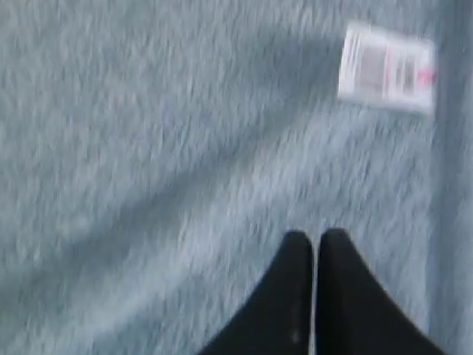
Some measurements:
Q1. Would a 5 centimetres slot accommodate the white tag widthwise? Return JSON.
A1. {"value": true}

